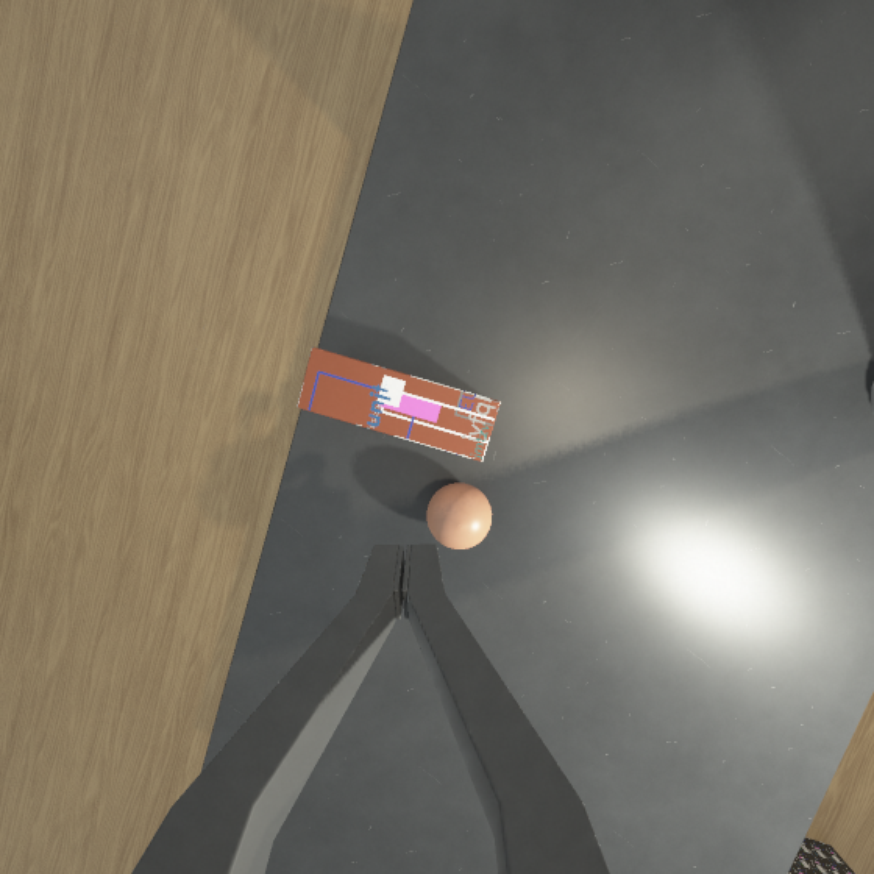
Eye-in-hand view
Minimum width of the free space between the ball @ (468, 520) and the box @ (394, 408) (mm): 27
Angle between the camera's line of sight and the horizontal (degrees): 84
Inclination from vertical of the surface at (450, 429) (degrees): 90
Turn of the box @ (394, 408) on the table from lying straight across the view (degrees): 16
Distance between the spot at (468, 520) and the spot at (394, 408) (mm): 107
